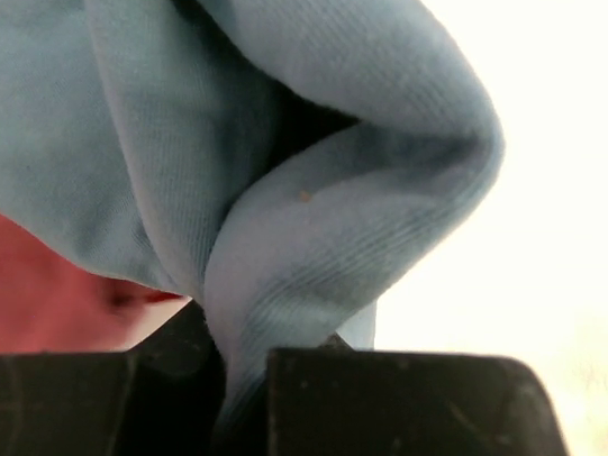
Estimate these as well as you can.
For the spot at pixel (492, 70) and the spot at pixel (302, 274), which is farther from the camera?
the spot at pixel (492, 70)
Distance of the spot at pixel (492, 70) relative to the spot at pixel (302, 274)? A rough figure will do. Say it as you would aloud.
four hundred forty-eight millimetres
Which sits further from the lens, the spot at pixel (360, 409) or the spot at pixel (490, 230)?
the spot at pixel (490, 230)
How far does the spot at pixel (480, 220) lie from the point of view of this shot? A rough figure will do. Say it as you would aloud.
four hundred forty-two millimetres
How far back from the lens is the spot at pixel (557, 374)? A rough figure will do. Say it as you would aloud.
four hundred sixty-five millimetres
I'd like the distance from the camera to the spot at pixel (569, 403). A rough figure will do. Say it as you would aloud.
four hundred sixty-eight millimetres
Could you tell me how far apart the spot at pixel (557, 374) and the spot at pixel (490, 230) really are? A rough figure will do. Say it as you would aloud.
one hundred sixty-eight millimetres
